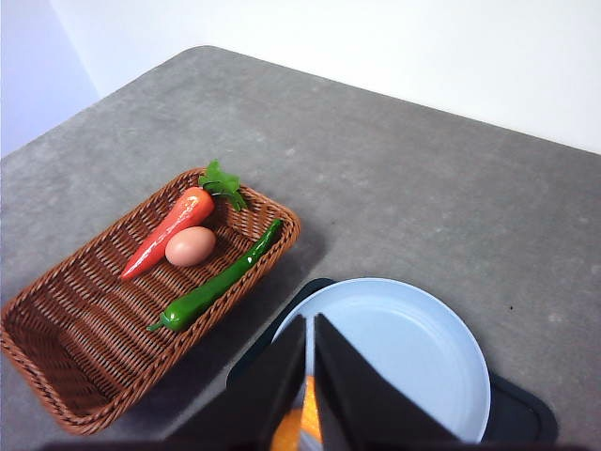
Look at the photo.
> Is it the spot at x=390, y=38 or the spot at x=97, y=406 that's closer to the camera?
spot at x=97, y=406
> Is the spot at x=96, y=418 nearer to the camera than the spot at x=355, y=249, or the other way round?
spot at x=96, y=418
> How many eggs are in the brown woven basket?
There is one egg in the basket.
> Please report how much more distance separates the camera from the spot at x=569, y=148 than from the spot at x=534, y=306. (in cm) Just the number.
15.5
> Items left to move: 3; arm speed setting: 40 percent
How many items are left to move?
3 items
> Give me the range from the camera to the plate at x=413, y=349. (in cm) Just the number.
41.8
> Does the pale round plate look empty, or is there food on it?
The part of the plate that can be seen looks empty.
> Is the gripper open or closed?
Closed, or nearly closed
